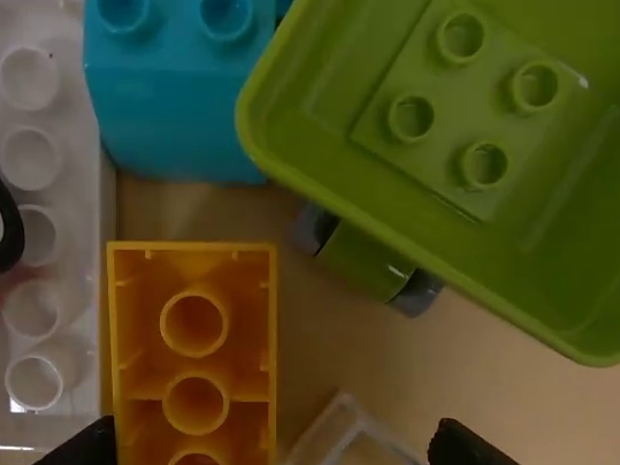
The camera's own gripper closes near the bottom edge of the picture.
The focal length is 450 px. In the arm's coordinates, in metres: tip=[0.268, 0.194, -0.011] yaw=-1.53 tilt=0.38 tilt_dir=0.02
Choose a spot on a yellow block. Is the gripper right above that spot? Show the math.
Yellow block: at (191, 305)
Going straight down, the gripper lands at: (276, 443)
Offset right in the picture ≈ -0.016 m
Offset up in the picture ≈ 0.031 m
Picture right, in the arm's axes = (cos(yaw), sin(yaw)) = (cos(-1.53), sin(-1.53)) = (0.041, -0.999)
Picture up, in the arm's axes = (-sin(yaw), cos(yaw)) = (0.999, 0.041)
Move = offset right × picture right + offset up × picture up = -0.016 × (0.041, -0.999) + 0.031 × (0.999, 0.041) = (0.030, 0.017) m
Goal = tip + move = (0.268, 0.194) + (0.030, 0.017) = (0.298, 0.211) m
Distance to move = √(0.030² + 0.017²) = 0.034 m
Lined up (within 0.02 m)? 0.034 ≥ 0.02, so no
